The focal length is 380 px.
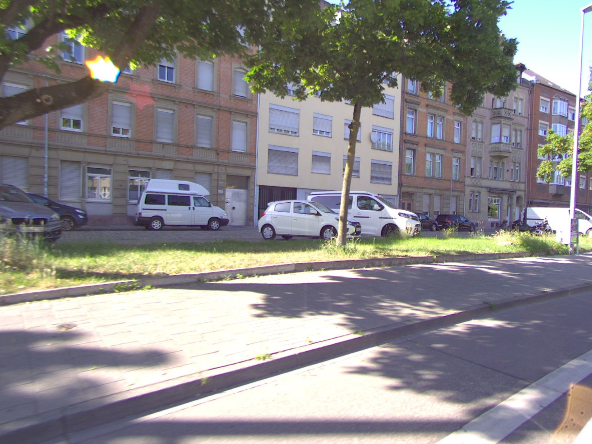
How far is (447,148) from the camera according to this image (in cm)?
3593

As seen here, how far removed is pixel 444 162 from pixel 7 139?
3295 centimetres

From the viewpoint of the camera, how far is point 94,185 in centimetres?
2111

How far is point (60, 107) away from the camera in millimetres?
6715

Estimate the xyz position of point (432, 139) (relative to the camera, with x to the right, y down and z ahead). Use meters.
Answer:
(12.67, -7.36, 34.75)

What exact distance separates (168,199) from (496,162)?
34.6m

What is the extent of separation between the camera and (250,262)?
291 inches

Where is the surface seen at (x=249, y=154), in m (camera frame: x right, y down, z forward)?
(-3.06, -4.32, 25.40)

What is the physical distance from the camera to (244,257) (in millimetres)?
7907

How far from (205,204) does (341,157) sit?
1303 centimetres

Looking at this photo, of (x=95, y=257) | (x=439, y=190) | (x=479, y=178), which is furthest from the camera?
(x=479, y=178)

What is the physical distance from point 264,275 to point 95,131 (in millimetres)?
17904

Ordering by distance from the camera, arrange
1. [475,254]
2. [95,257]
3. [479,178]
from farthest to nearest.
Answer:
[479,178], [475,254], [95,257]

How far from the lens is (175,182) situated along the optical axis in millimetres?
19676

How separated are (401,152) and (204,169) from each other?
17491mm

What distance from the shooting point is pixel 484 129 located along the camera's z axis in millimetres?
38706

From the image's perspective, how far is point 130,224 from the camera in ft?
68.9

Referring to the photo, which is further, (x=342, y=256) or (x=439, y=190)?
(x=439, y=190)

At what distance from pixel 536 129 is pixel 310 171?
30.4 metres

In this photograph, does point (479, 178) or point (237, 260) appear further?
point (479, 178)

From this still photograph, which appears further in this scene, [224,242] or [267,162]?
[267,162]

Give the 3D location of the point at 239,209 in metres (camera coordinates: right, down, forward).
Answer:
(-3.78, -0.78, 25.58)

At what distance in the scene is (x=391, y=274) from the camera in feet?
25.8
